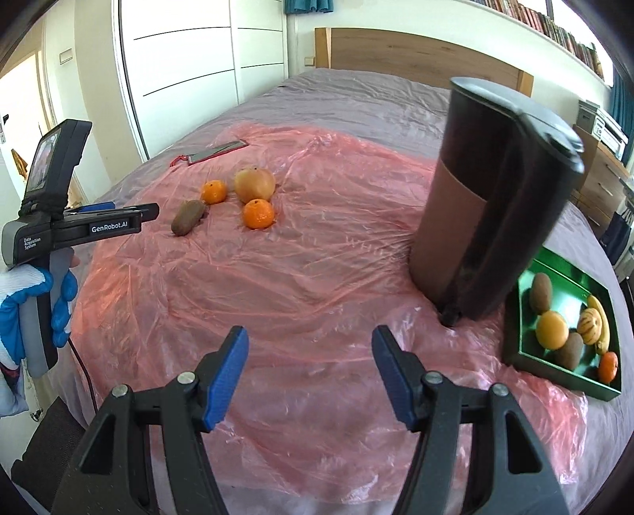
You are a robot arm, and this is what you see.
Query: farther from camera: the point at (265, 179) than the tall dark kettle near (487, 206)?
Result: Yes.
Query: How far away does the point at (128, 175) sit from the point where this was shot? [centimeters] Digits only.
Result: 51.2
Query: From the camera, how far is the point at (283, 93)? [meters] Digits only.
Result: 0.996
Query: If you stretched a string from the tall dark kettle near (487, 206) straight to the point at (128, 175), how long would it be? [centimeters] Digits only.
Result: 76.9
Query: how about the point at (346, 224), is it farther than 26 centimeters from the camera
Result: Yes.
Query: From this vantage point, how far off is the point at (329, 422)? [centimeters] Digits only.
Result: 16.6
